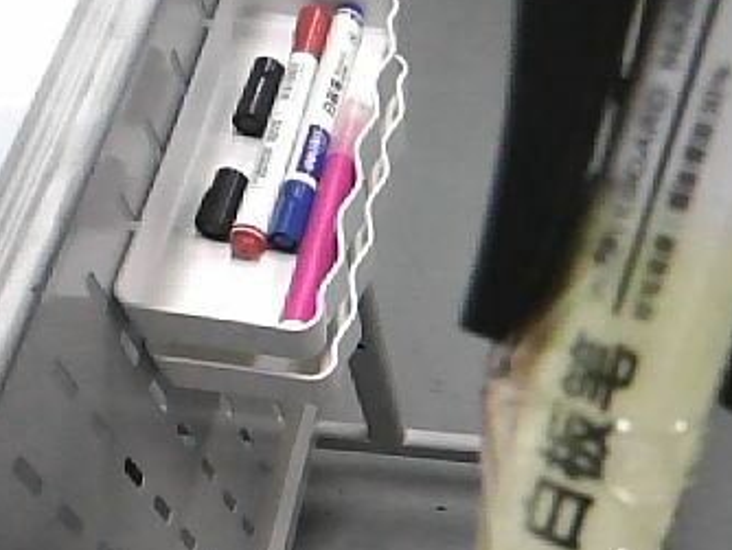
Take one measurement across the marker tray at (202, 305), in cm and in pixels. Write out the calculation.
Actual size ≈ 9.5 cm
Edge pixels: (163, 164), (372, 205)
Size in pixels = √((372 - 163)² + (205 - 164)²) = 213 px
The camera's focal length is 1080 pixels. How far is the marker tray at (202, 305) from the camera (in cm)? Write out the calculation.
Distance from the camera = focal length · actual size / size in pixels = 1080 · 9.5 / 213 = 48.2 cm
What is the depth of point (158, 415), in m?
0.50
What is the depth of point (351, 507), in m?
1.17
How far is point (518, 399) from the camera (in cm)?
9.9
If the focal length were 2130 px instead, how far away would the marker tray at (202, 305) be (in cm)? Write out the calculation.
Distance from the camera = focal length · actual size / size in pixels = 2130 · 9.5 / 213 = 95.0 cm
